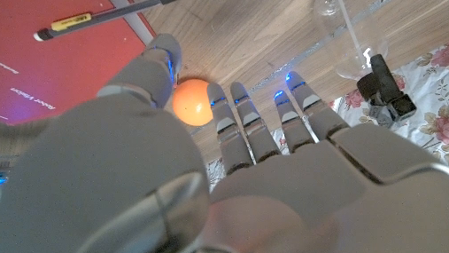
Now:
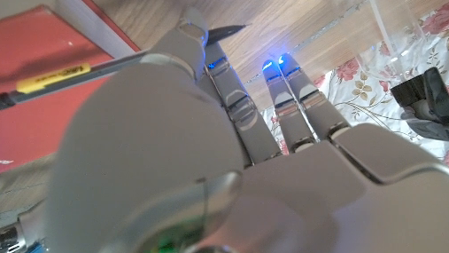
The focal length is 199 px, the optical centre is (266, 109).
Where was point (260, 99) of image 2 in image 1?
[268, 116]
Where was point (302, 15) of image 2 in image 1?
[291, 26]
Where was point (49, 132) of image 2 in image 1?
[82, 86]
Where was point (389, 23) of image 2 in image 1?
[358, 30]
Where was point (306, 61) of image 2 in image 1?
[308, 79]
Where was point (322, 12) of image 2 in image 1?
[311, 27]
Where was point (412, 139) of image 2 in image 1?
hidden
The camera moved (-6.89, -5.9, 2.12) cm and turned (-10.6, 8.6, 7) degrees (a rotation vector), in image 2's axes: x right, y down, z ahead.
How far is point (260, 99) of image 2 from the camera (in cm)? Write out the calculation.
In image 1: (268, 116)
Lens distortion: small
Corrected for the turn = (268, 116) rotated by (10.6, -8.6, -7) degrees = (236, 80)
Parallax in x = 236 - 260 = -24 px
Pixels from centre = 236 - 266 = -30 px
Depth = (focal length * move right - pixels from centre * move ahead) / parallax = (199 * (-6.89) - (-30) * 2.12) / (-24) = (-1371.11 - (-63.6)) / (-24) = -1307.51 / (-24) = 54.5 cm
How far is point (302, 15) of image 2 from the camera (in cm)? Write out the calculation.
In image 1: (291, 26)
Lens distortion: small, but non-square pixels can throw off triangulation
Depth by eye ~ 25.2 cm
